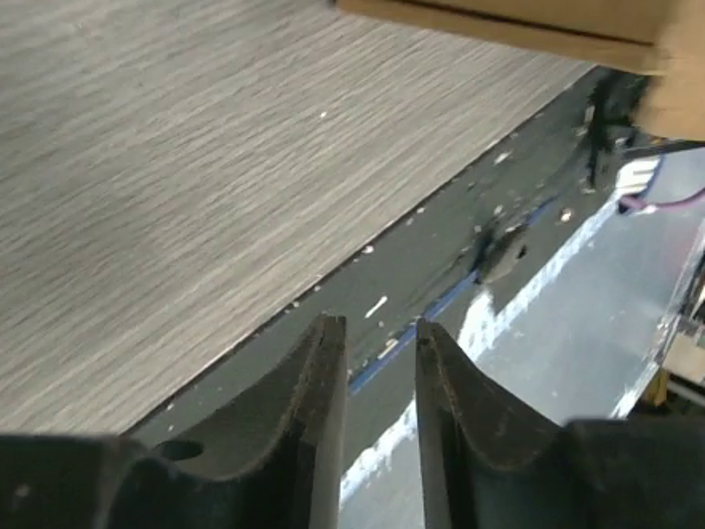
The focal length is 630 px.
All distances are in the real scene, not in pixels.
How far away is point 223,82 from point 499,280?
212mm

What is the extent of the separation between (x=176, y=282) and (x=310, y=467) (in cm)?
10.8

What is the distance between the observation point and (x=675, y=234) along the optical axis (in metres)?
0.621

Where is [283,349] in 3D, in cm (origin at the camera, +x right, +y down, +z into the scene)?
(-2.4, 2.9, 22.1)

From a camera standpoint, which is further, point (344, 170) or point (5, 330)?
point (344, 170)

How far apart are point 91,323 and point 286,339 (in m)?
0.074

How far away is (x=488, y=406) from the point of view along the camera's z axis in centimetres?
9.1

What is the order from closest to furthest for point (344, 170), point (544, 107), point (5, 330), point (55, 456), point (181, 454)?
point (55, 456)
point (181, 454)
point (5, 330)
point (344, 170)
point (544, 107)

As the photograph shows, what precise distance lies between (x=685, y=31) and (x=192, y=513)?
13.0 centimetres

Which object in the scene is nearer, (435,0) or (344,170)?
(435,0)

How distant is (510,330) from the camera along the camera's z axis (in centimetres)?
37.2

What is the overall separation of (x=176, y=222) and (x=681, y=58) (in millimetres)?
127

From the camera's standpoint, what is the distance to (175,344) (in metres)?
0.183

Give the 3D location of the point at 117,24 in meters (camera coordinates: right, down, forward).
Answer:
(-0.050, -0.051, 0.135)

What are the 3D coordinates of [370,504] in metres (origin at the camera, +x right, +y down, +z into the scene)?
(0.009, 0.121, 0.317)

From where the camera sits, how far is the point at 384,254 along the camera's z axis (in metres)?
0.245

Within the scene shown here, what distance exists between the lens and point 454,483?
65mm

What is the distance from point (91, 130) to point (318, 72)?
0.069 metres

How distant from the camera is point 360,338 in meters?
0.255

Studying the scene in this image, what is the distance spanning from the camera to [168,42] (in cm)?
14.5

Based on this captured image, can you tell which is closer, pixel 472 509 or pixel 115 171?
pixel 472 509

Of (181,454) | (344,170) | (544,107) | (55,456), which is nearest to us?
(55,456)

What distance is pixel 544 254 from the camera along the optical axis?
36.5 centimetres
